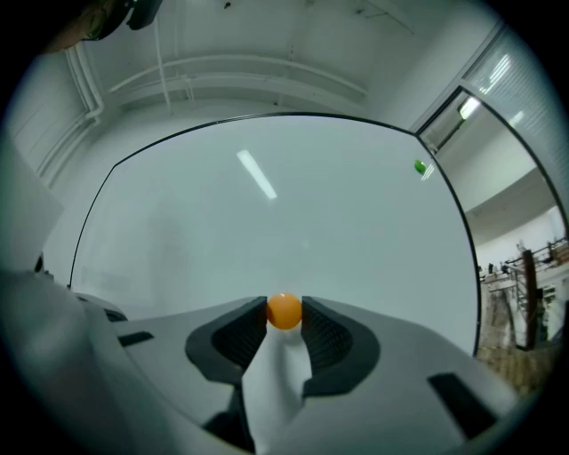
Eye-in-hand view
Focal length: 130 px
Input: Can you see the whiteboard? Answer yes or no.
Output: Yes
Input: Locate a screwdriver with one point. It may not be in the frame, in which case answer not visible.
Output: not visible
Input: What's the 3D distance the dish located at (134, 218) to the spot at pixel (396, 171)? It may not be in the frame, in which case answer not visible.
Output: not visible
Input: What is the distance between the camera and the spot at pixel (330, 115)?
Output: 25.9 centimeters
